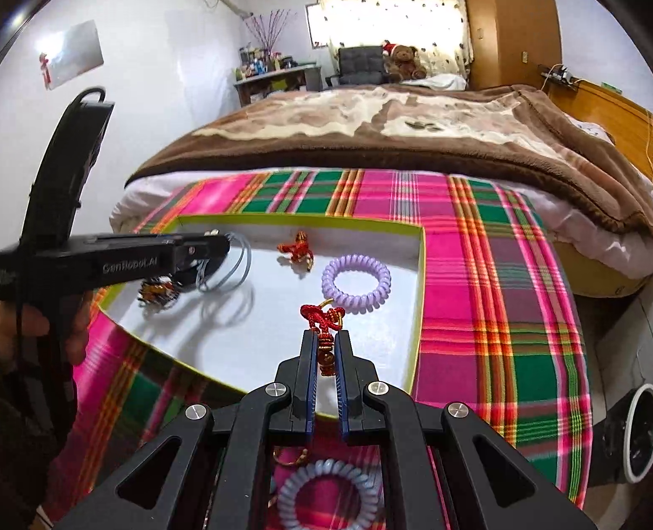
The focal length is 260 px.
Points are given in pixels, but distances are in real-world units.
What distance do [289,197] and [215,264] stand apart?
134 mm

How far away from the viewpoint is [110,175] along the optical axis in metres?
1.02

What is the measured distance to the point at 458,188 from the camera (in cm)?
28.3

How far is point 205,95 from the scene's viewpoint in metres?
1.62

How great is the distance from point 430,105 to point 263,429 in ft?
4.27

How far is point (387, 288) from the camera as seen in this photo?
188 millimetres

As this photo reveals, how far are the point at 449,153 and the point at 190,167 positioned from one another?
0.61 m

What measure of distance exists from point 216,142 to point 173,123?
1.19 meters

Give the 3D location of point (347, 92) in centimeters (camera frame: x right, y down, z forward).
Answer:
(12.8, -105.6, 132.4)

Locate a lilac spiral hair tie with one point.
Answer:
(357, 283)

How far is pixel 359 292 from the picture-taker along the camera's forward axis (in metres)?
0.20

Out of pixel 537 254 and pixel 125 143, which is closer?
pixel 537 254

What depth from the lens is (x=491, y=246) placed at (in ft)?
0.69

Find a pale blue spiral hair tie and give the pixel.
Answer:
(325, 500)

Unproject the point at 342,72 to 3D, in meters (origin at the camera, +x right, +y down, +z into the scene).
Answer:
(0.154, -1.797, 1.917)

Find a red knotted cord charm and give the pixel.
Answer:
(321, 319)

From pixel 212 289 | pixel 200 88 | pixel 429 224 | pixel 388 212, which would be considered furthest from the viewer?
pixel 200 88

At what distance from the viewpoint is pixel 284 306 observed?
0.20 meters

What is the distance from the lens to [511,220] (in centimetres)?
22.9

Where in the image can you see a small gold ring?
(289,458)

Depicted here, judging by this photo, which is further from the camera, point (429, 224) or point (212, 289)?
point (429, 224)
